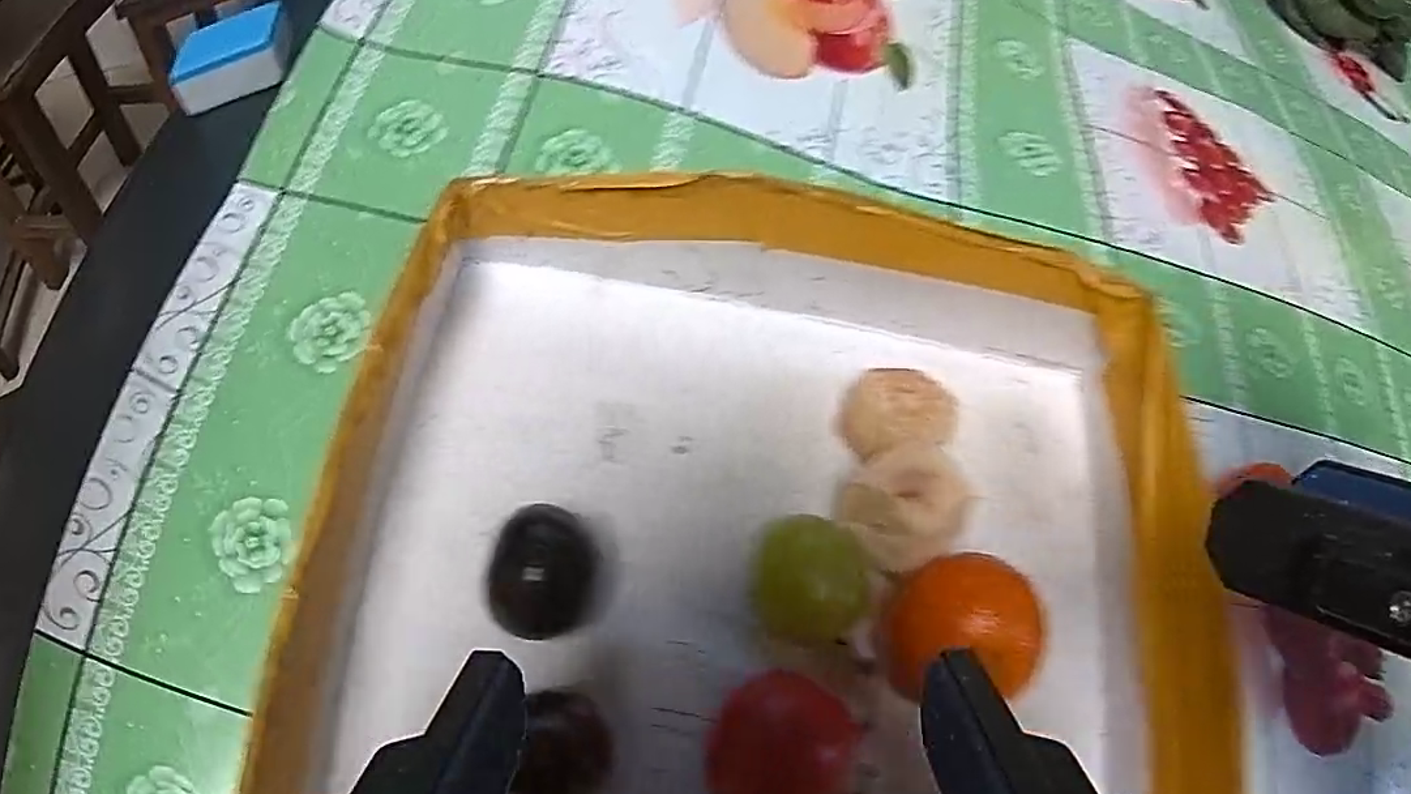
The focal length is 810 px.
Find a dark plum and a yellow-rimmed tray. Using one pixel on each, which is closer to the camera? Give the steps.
Dark plum: pixel (537, 571), depth: about 15.6 cm
Yellow-rimmed tray: pixel (1144, 385), depth: about 18.7 cm
Depths: 15.6 < 18.7
Answer: dark plum
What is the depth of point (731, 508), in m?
0.190
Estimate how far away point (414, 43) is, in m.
0.217
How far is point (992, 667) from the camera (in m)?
0.155
